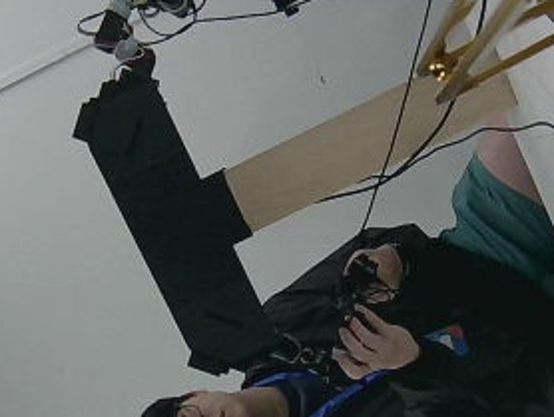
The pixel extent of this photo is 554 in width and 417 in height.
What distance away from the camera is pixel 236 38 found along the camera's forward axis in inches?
100.70

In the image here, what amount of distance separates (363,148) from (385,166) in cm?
10.1

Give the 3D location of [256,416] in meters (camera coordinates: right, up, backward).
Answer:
(-0.039, -0.389, -1.710)

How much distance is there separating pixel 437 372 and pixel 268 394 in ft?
1.160

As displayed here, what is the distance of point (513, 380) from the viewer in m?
1.570

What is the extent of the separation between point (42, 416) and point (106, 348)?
27.2 centimetres

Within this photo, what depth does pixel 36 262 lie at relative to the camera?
8.430 feet

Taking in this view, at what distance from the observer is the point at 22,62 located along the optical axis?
253.9 cm

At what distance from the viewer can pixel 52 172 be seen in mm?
2565

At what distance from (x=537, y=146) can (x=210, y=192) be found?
17.30 inches

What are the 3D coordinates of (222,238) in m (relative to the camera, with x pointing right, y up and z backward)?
(-0.075, -0.041, -1.270)

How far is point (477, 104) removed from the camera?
4.083ft

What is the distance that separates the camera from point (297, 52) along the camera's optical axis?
100.98 inches

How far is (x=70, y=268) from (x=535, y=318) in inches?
56.35

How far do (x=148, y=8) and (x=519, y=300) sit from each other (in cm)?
76.8

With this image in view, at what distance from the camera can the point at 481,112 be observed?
1.245m

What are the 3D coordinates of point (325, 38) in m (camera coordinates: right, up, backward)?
(0.130, 0.454, -2.564)

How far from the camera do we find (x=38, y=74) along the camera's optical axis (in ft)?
8.368
